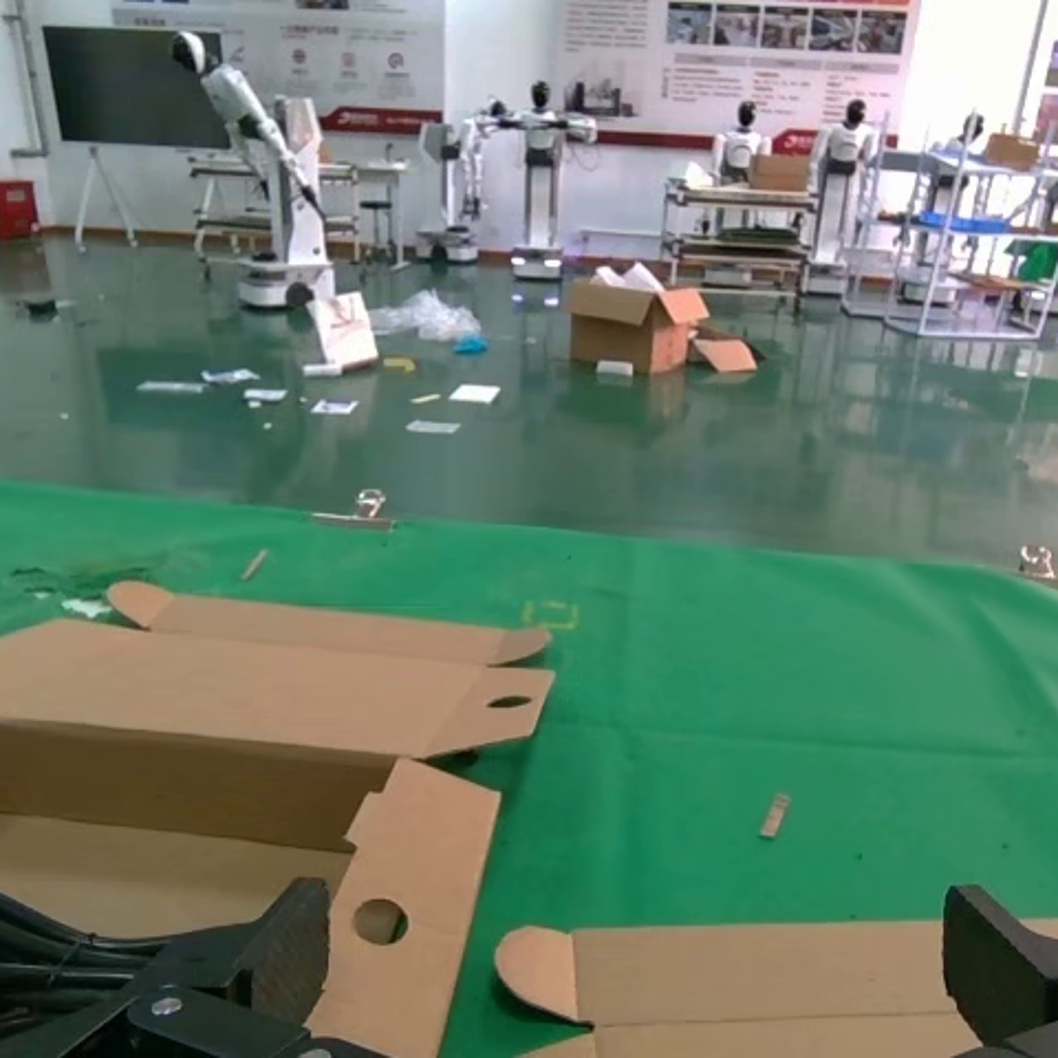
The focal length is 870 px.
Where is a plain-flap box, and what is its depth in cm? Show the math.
Location: (640, 329)
Endpoints: (572, 324), (689, 333)
Span in pixels = sqrt((689 - 572)^2 + (333 - 324)^2) = 117 px
True span ≈ 55.6 cm
Depth = focal length * true span / span in pixels = 870 * 55.6 / 117 = 413.4 cm
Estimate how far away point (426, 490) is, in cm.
276.9
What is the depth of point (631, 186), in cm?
557.7
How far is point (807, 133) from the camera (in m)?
5.317
